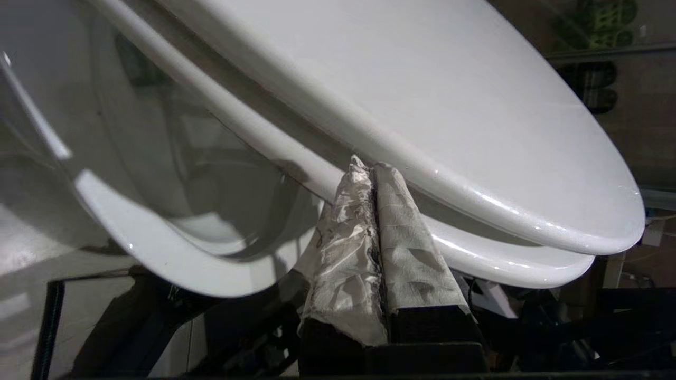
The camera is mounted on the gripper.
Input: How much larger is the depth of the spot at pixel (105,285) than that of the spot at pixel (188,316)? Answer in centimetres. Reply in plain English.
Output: The spot at pixel (105,285) is more remote from the camera than the spot at pixel (188,316) by 11.1cm.
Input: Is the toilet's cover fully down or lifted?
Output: Lifted
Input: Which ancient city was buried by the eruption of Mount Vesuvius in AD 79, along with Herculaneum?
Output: Pompeii
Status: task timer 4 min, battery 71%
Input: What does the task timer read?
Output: 4 min
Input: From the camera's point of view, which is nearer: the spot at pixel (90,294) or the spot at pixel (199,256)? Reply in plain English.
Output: Of the spot at pixel (90,294) and the spot at pixel (199,256), the one in front from the camera's view is the spot at pixel (199,256).
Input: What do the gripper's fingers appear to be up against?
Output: The edges of the toilet seat and lid
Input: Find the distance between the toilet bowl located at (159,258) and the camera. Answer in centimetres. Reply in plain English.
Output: Looking through the camera, the toilet bowl located at (159,258) is about 35.5cm away.
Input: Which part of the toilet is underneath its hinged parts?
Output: The bowl
